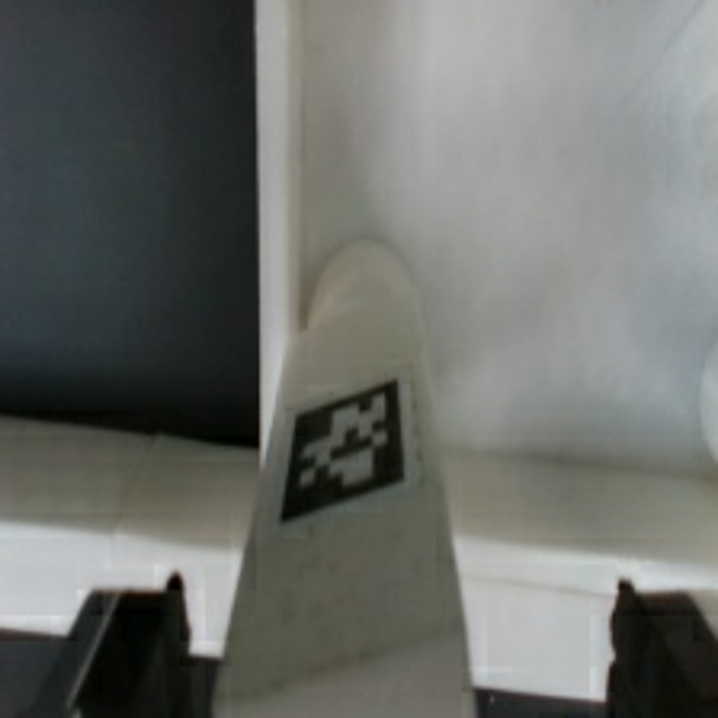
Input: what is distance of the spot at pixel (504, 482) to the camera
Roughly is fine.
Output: about 6 inches
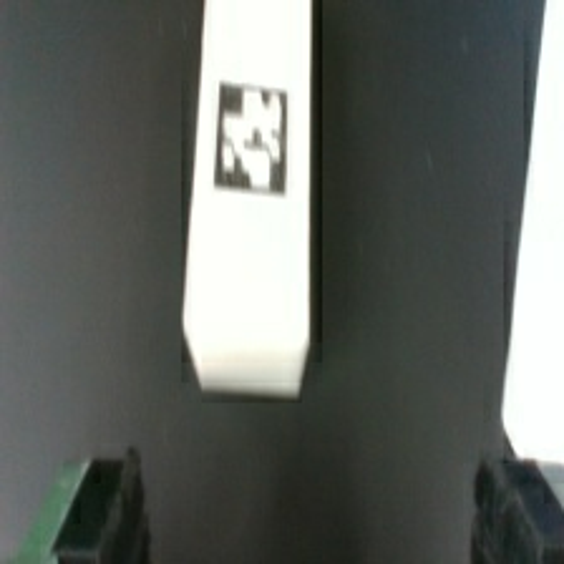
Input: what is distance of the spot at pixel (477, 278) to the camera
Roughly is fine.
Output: about 5 inches
